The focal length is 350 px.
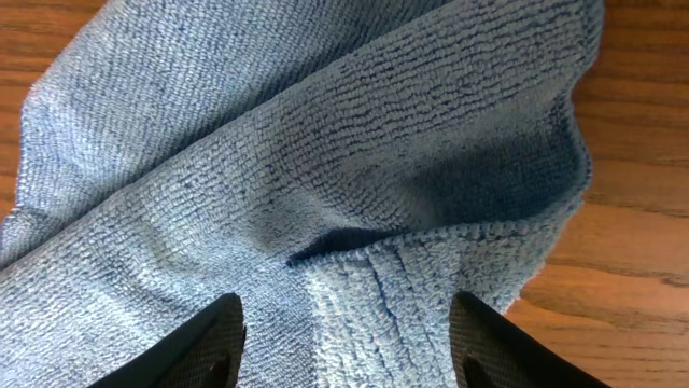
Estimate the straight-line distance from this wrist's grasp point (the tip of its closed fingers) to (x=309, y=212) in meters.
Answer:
0.038

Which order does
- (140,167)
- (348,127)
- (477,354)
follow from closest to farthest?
(477,354) → (348,127) → (140,167)

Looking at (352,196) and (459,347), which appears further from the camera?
(352,196)

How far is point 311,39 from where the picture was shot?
110 mm

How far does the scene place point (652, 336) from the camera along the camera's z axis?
0.442 feet

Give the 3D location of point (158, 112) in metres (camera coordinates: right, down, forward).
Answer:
(-0.064, -0.028, 0.121)

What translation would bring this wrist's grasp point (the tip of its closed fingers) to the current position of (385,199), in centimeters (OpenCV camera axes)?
(1.5, -3.2, 2.2)

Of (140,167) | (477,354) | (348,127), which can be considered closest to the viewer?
(477,354)

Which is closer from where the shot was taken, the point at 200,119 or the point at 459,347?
the point at 459,347

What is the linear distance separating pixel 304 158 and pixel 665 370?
0.546ft

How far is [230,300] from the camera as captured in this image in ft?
0.292

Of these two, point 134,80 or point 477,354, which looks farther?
point 134,80

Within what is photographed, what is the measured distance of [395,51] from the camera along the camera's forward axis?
0.097 m

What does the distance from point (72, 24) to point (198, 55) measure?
0.041 m

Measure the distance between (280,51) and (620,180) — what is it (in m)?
0.120

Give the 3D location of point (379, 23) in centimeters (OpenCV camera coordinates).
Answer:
(1.2, -5.2, 10.7)

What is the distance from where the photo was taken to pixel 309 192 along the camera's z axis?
114 mm

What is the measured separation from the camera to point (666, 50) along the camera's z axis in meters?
0.101

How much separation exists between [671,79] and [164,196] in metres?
0.165

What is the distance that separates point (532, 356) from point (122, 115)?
0.137 metres

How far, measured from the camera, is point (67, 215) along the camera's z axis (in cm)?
13.7

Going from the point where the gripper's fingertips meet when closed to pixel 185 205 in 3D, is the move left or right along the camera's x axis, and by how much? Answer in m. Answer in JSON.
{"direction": "left", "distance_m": 0.053}

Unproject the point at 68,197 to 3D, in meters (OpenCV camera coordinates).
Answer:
(-0.107, 0.002, 0.135)

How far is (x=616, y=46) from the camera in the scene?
10.2cm

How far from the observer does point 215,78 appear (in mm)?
117

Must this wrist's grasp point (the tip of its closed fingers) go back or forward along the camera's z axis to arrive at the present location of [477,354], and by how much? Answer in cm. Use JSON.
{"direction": "back", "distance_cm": 1.7}

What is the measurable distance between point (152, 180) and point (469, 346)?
111mm
